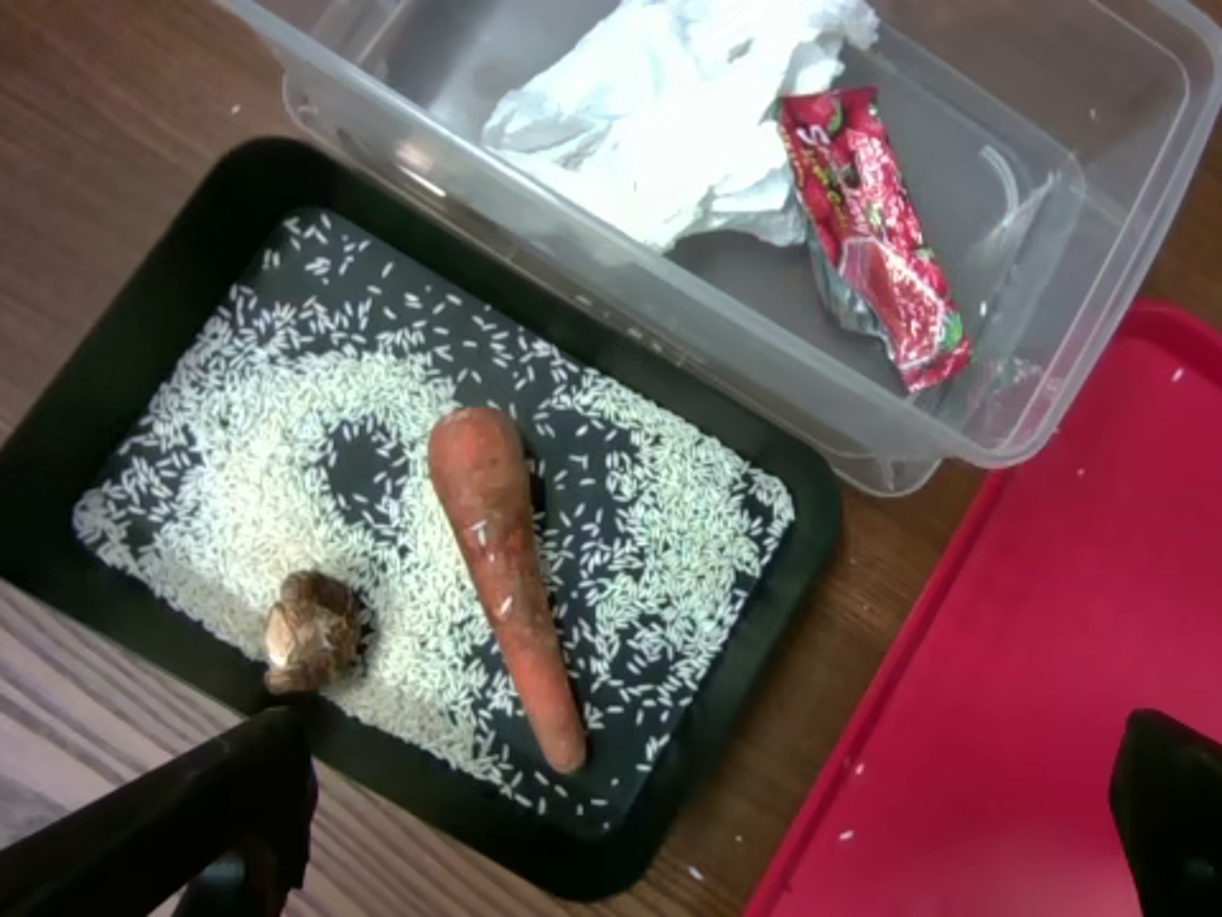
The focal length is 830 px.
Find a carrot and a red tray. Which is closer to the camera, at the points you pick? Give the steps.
Carrot: at (477, 459), depth ≈ 30.5 cm
Red tray: at (1167, 564), depth ≈ 37.1 cm
Compare the depths: 30.5 < 37.1
Closer: carrot
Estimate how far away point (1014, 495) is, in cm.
36.6
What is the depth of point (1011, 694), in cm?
35.7
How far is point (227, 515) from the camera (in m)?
0.324
